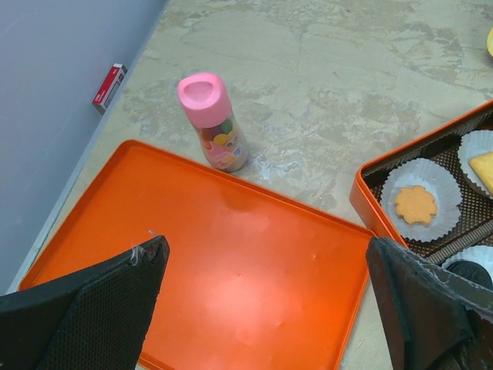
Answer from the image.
From the gripper's fingertips, which is farther away: the pink-capped bottle or the orange cookie?
Answer:
orange cookie
Which way, left or right, should the orange lid be dragged across the image to reach the orange cookie?
Answer:
right
Along the gripper's pointing axis, does a displacement of 3.3 cm bring the fingertips beyond the plane level with the orange lid? Yes or no?
Answer:
No
